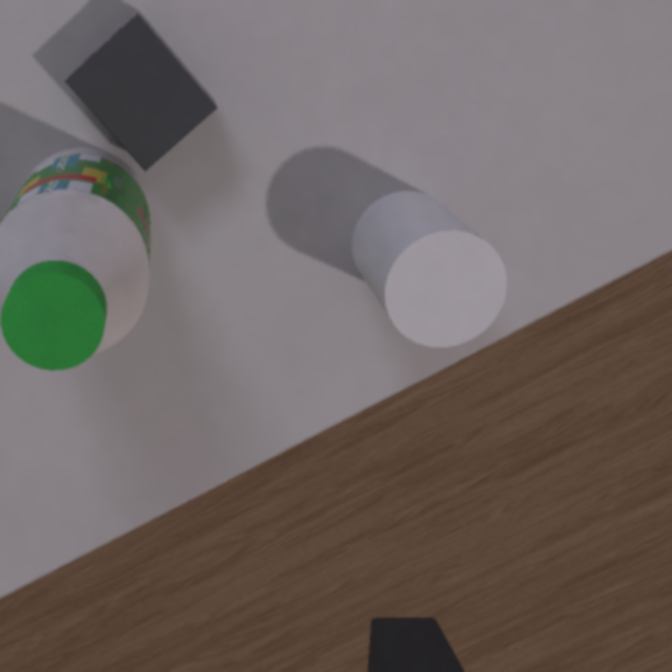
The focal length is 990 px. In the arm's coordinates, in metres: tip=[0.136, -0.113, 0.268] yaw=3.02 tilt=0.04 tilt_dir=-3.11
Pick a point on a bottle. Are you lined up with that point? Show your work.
Bottle: at (70, 259)
Going straight down, the gripper lands at: (146, 163)
Offset right in the picture ≈ -0.021 m
Offset up in the picture ≈ -0.007 m
Picture right, in the arm's axes = (cos(yaw), sin(yaw)) = (cos(3.02), sin(3.02)) = (-0.993, 0.121)
Picture up, in the arm's axes = (-sin(yaw), cos(yaw)) = (-0.121, -0.993)
Move = offset right · picture right + offset up · picture up = -0.021 · (-0.993, 0.121) + (-0.007) · (-0.121, -0.993) = (0.022, 0.004) m
Target = tip + move = (0.136, -0.113) + (0.022, 0.004) = (0.158, -0.109) m
Distance to move = √(0.022² + 0.004²) = 0.022 m
Lined up (within 0.02 m)? 0.022 ≥ 0.02, so no
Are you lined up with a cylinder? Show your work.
Cylinder: at (429, 269)
Going straight down, the gripper lands at: (146, 163)
Offset right in the picture ≈ 0.101 m
Offset up in the picture ≈ -0.027 m
Picture right, in the arm's axes = (cos(yaw), sin(yaw)) = (cos(3.02), sin(3.02)) = (-0.993, 0.121)
Picture up, in the arm's axes = (-sin(yaw), cos(yaw)) = (-0.121, -0.993)
Move = offset right · picture right + offset up · picture up = 0.101 · (-0.993, 0.121) + (-0.027) · (-0.121, -0.993) = (-0.097, 0.039) m
Target = tip + move = (0.136, -0.113) + (-0.097, 0.039) = (0.039, -0.074) m
Distance to move = √((-0.097)² + 0.039²) = 0.105 m
Lined up (within 0.02 m)? 0.105 ≥ 0.02, so no
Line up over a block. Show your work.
Block: at (142, 91)
Going straight down, the gripper lands at: (146, 163)
Offset right in the picture ≈ -0.001 m
Offset up in the picture ≈ 0.031 m
Picture right, in the arm's axes = (cos(yaw), sin(yaw)) = (cos(3.02), sin(3.02)) = (-0.993, 0.121)
Picture up, in the arm's axes = (-sin(yaw), cos(yaw)) = (-0.121, -0.993)
Move = offset right · picture right + offset up · picture up = -0.001 · (-0.993, 0.121) + 0.031 · (-0.121, -0.993) = (-0.003, -0.031) m
Target = tip + move = (0.136, -0.113) + (-0.003, -0.031) = (0.133, -0.144) m
Distance to move = √((-0.003)² + (-0.031)²) = 0.031 m
Lined up already (within 0.02 m)? 0.031 ≥ 0.02, so no
